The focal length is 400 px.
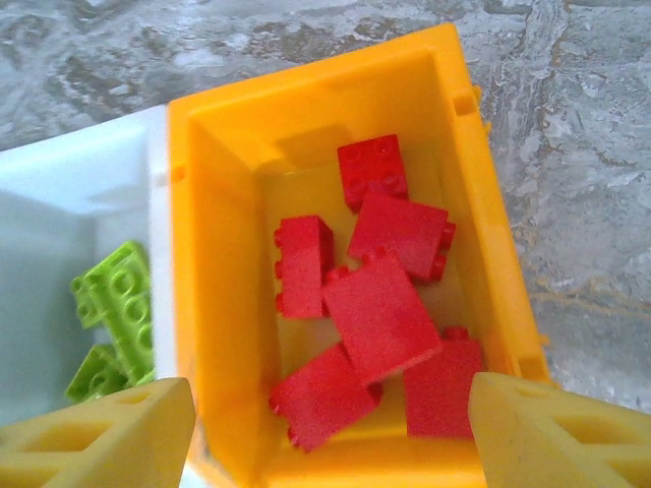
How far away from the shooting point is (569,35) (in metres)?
0.210

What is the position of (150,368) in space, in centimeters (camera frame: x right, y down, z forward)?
(-8.4, 5.9, 18.7)

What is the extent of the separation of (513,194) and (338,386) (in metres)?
0.129

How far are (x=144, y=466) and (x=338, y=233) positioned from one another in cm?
15.7

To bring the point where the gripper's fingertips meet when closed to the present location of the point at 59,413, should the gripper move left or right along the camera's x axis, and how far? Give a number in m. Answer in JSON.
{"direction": "left", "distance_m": 0.050}

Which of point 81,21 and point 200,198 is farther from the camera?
point 81,21

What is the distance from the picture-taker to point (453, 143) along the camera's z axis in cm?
14.2

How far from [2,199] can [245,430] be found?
0.173 m

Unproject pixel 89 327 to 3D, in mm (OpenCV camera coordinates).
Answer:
(-149, 52, 247)

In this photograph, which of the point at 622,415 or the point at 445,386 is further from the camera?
the point at 445,386

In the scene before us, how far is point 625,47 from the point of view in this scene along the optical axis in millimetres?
202

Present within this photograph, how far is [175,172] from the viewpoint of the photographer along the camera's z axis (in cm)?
16.1

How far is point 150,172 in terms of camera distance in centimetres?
16.4

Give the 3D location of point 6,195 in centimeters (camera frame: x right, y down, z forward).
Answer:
(-16.8, -2.6, 20.6)

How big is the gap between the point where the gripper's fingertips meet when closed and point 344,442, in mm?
105

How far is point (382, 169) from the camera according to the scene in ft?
0.638

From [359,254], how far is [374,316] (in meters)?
0.042

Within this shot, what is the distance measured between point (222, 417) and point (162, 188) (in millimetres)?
94

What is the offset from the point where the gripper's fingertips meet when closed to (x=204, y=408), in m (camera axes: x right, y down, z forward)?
(-0.045, 0.024, 0.049)

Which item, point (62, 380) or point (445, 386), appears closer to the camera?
point (445, 386)

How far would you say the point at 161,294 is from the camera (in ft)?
0.500

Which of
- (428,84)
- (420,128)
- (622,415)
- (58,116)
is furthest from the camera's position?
(58,116)

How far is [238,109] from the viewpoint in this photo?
6.42 inches

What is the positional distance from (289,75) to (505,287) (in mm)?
111

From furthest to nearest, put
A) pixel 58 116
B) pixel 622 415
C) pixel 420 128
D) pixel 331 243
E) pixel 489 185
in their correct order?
pixel 58 116, pixel 331 243, pixel 420 128, pixel 489 185, pixel 622 415

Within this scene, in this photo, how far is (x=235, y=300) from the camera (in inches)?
7.08

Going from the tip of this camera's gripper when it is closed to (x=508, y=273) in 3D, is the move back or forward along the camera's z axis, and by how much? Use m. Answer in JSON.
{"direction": "forward", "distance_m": 0.031}
